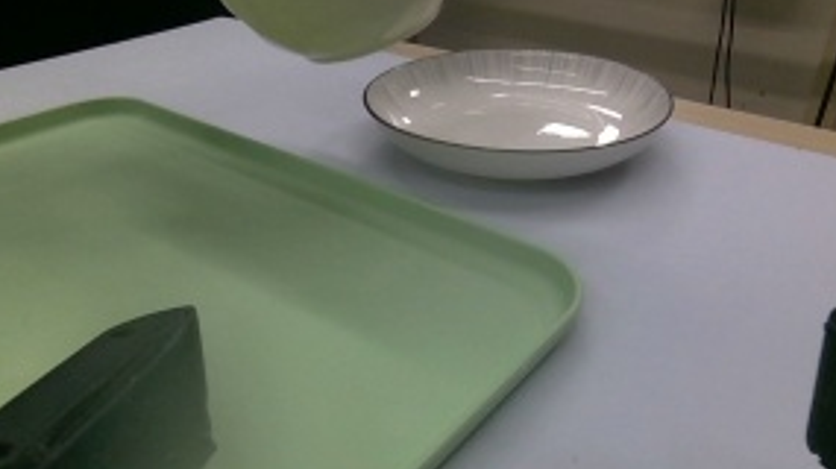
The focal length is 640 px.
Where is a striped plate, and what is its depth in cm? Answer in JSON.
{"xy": [520, 109], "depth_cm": 41.9}
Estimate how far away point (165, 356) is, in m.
0.076
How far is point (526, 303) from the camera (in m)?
0.253
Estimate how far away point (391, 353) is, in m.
0.231
